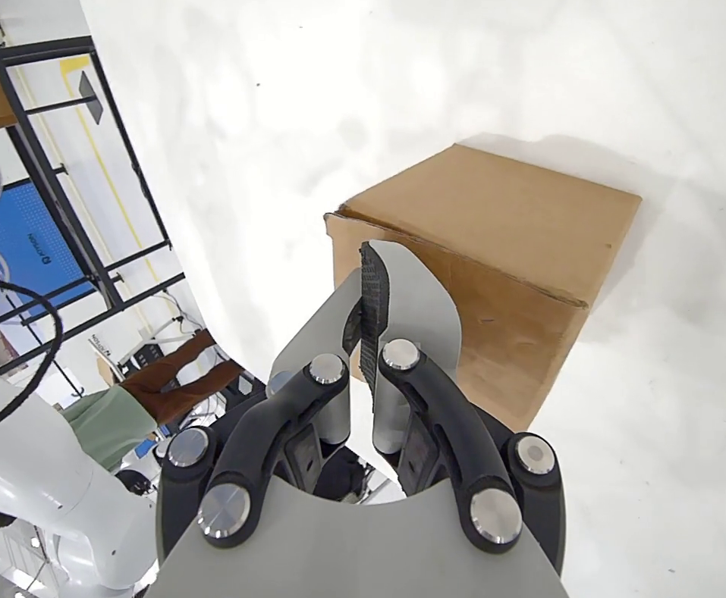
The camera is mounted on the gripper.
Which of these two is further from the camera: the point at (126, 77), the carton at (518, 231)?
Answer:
The point at (126, 77)
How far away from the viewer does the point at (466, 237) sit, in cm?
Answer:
11 centimetres
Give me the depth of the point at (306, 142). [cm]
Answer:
23 centimetres
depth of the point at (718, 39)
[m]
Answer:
0.09 metres
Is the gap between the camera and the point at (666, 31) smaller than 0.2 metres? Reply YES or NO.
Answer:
YES
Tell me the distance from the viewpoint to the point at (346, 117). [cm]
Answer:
20 centimetres
